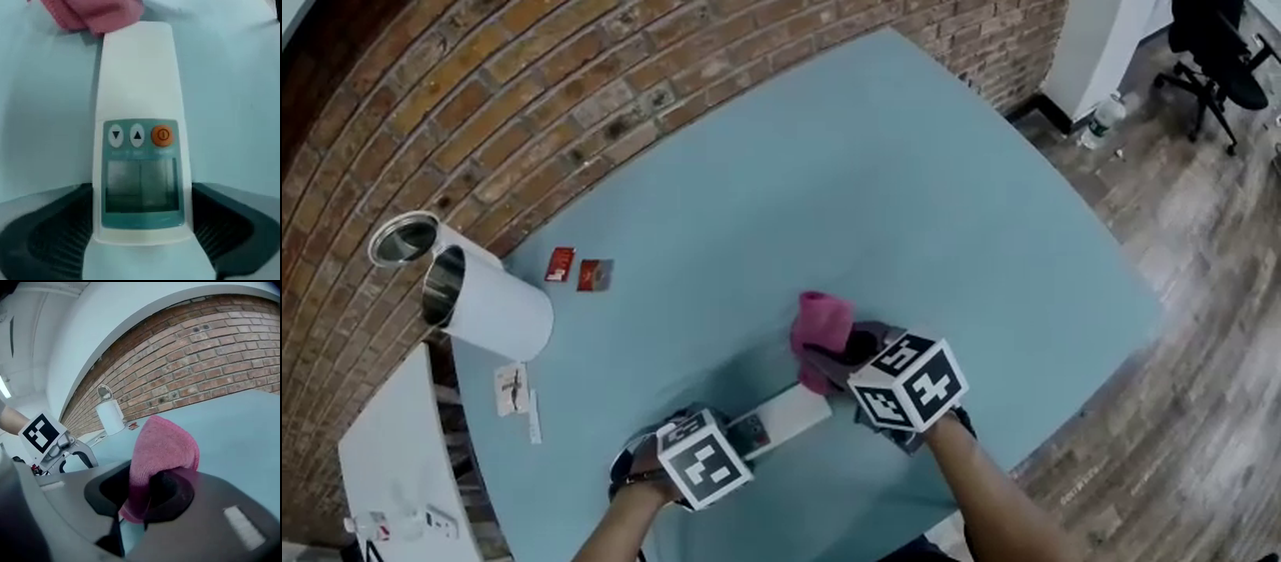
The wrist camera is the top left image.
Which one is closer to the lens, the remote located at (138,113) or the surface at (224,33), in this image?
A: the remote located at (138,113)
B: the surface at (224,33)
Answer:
A
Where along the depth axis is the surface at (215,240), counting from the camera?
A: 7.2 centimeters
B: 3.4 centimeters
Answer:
A
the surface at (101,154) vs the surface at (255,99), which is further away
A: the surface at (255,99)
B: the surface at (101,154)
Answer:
A
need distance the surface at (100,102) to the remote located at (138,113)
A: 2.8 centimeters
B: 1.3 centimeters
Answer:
A
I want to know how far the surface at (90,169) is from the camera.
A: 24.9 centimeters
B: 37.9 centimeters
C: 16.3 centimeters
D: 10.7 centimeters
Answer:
D
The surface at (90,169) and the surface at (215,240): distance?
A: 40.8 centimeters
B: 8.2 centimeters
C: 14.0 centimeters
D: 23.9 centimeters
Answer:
B
